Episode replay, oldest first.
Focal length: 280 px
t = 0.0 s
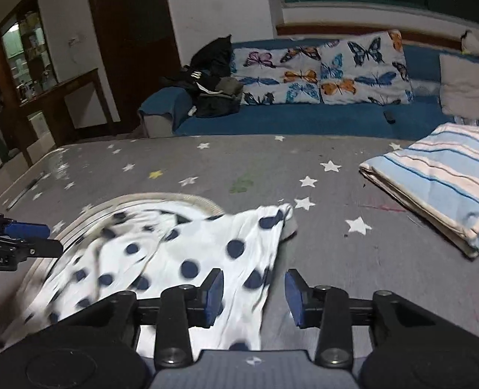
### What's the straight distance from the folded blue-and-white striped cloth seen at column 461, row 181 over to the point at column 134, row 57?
274.3 cm

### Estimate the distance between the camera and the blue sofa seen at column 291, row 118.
138.4 cm

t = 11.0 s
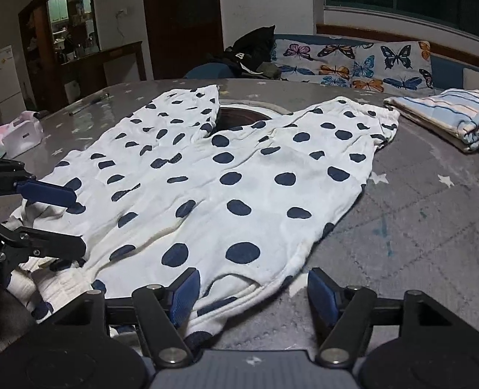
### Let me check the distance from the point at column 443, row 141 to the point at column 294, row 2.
201.7 cm

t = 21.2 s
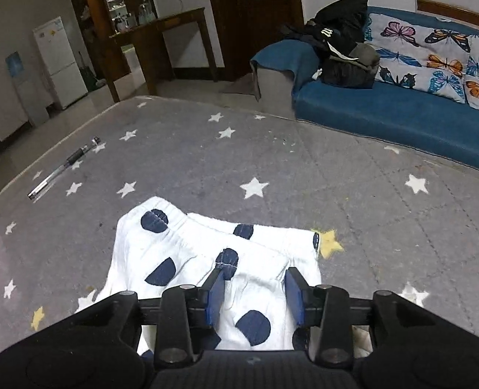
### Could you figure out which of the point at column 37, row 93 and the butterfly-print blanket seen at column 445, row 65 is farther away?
The point at column 37, row 93

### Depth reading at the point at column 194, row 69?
268.7 cm

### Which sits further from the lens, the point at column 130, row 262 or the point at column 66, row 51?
The point at column 66, row 51

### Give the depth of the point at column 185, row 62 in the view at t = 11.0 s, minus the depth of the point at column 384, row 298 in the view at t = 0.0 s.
248.0 cm

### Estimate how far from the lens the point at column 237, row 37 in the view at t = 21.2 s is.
223.6 cm

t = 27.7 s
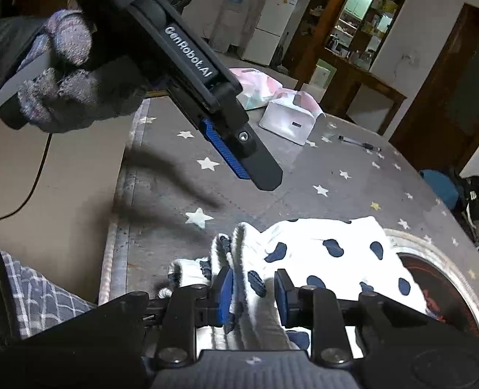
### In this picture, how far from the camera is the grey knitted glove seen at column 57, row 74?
13.8 cm

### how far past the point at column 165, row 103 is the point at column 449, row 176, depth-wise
91.0 cm

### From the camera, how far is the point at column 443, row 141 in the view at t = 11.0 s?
32.5 cm

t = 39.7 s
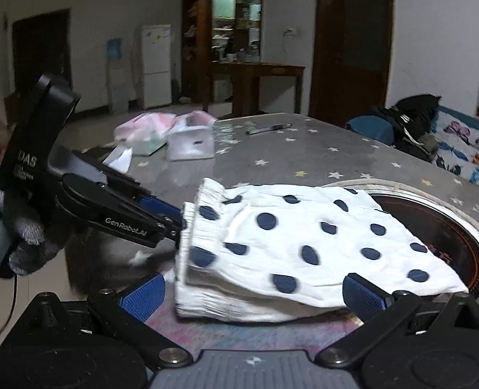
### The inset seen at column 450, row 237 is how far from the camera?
29.2 cm

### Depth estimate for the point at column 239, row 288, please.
17.9 cm

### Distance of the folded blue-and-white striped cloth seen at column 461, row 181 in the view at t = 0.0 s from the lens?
23.8 cm

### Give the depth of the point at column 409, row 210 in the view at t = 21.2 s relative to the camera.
18.2 cm

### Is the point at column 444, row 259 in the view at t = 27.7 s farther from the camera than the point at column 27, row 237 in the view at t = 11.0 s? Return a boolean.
True

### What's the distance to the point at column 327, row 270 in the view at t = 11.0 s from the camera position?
17.0 cm

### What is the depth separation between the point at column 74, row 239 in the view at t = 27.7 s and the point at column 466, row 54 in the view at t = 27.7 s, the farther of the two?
78.8 cm

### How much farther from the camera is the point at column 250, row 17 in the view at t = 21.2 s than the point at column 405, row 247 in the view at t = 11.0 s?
182.8 cm

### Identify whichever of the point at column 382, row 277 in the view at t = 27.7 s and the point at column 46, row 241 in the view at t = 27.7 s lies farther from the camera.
The point at column 46, row 241 in the view at t = 27.7 s

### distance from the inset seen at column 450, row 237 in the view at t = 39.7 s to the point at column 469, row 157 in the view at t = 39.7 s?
157.0 cm

